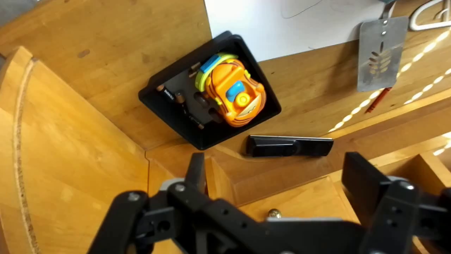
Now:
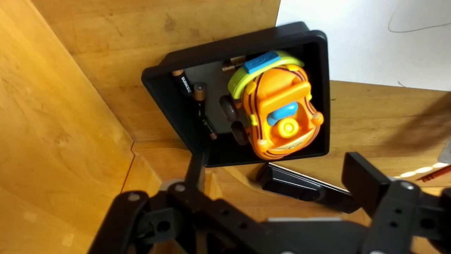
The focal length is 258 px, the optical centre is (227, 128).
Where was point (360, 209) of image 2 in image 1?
[334, 149]
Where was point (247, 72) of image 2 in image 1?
[203, 72]
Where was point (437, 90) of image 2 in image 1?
[337, 44]
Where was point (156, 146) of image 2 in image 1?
[162, 148]
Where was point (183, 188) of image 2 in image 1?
on the gripper
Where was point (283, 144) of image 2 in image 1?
[242, 110]
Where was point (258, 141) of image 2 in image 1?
[226, 114]
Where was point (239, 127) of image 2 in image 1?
[214, 111]
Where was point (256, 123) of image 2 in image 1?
[221, 103]
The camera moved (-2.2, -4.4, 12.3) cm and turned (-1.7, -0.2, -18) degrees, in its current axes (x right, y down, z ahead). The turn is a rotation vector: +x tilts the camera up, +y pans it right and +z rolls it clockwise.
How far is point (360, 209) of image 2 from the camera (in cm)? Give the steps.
Same point in image 1: (334, 149)
Lens distortion: small
Without the rotation = (334, 149) rotated by (1.7, 0.2, 18) degrees = (324, 174)
Parallax in x = 324 − 360 = -36 px
Pixels from centre = 324 − 227 = 97 px
Depth = (focal length × move right − pixels from centre × move ahead) / parallax = (258 × (-2.2) − 97 × 12.3) / (-36) = (-567.6 − 1193.1) / (-36) = -1760.7 / (-36) = 48.9 cm
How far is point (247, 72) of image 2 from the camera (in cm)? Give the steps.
Same point in image 1: (203, 72)
Lens distortion: small
Without the rotation = (203, 72) rotated by (1.7, 0.2, 18) degrees = (224, 59)
Parallax in x = 224 − 247 = -23 px
Pixels from centre = 224 − 227 = -3 px
Depth = (focal length × move right − pixels from centre × move ahead) / parallax = (258 × (-2.2) − (-3) × 12.3) / (-23) = (-567.6 − (-36.9)) / (-23) = -530.7 / (-23) = 23.1 cm
